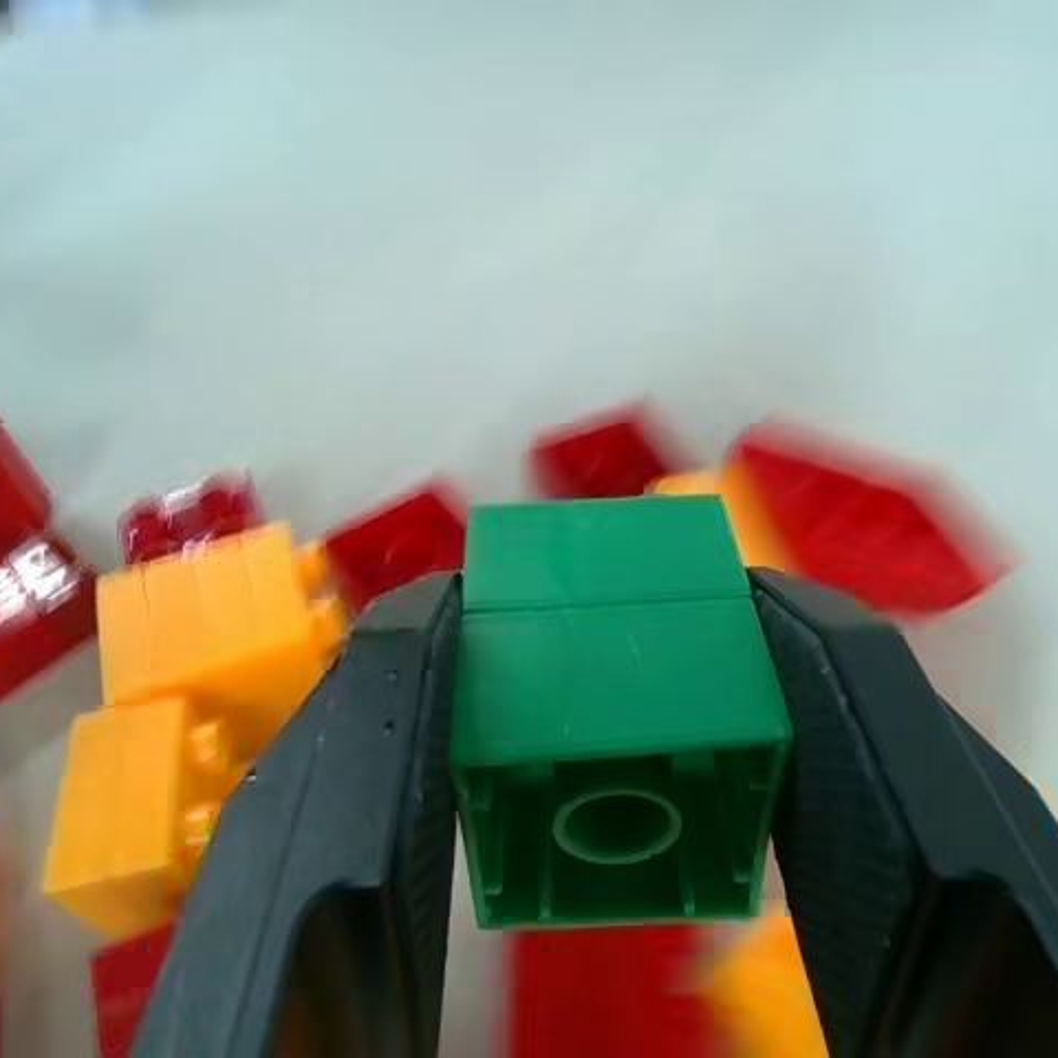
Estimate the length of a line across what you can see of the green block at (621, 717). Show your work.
Physical size ≈ 4.5 cm
Edge pixels: (613, 500), (629, 923)
Size in the image = √((629 − 613)² + (923 − 500)²) = 423 px
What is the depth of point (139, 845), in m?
0.127
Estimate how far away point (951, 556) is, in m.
0.169
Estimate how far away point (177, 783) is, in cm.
13.4
